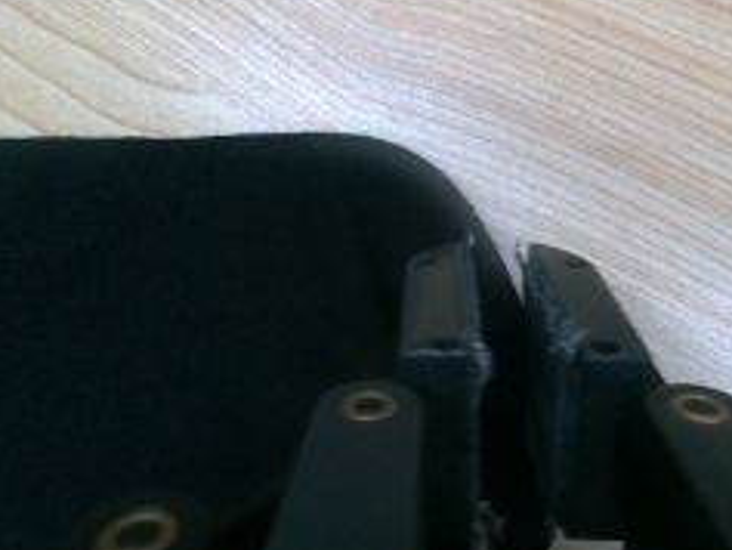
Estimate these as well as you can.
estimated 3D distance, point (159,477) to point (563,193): 8 cm
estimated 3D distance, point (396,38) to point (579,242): 5 cm
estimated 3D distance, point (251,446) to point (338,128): 6 cm
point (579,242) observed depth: 12 cm
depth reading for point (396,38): 13 cm
